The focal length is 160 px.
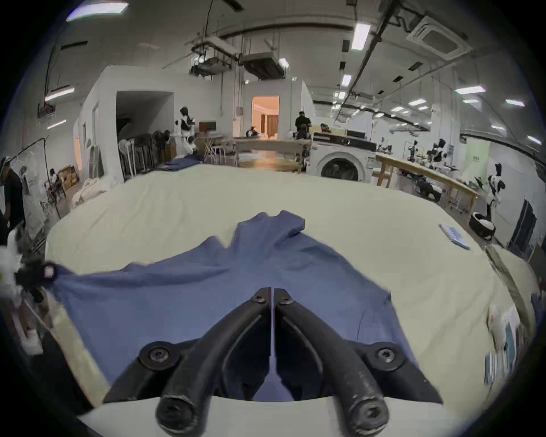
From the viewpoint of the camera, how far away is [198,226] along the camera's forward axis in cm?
37.5

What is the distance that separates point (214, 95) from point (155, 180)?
6079mm

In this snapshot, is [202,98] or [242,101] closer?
[202,98]

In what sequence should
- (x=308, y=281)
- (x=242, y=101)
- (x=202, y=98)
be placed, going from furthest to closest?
(x=242, y=101) → (x=202, y=98) → (x=308, y=281)

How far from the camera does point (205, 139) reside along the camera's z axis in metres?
4.05

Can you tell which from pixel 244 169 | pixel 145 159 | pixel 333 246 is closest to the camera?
pixel 333 246

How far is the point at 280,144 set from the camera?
1422 millimetres

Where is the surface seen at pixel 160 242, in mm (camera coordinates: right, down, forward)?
(-256, 54, 310)

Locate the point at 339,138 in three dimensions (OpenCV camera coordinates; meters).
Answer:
(0.565, -0.670, 1.183)

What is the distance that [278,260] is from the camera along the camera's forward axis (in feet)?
0.91

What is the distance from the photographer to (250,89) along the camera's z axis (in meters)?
5.00

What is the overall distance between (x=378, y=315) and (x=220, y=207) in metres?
0.47

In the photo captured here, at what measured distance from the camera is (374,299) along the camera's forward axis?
193mm

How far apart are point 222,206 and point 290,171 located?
129.3 centimetres

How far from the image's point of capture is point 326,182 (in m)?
0.80

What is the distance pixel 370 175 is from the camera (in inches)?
49.04

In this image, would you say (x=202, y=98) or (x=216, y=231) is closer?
(x=216, y=231)

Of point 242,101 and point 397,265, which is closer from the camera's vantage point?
point 397,265

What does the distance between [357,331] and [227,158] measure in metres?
4.91

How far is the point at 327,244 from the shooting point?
338mm

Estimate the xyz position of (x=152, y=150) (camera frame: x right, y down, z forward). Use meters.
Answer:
(-3.496, -1.973, 3.578)

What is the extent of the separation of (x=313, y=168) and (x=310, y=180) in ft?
2.13

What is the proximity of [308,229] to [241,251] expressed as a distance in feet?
0.58
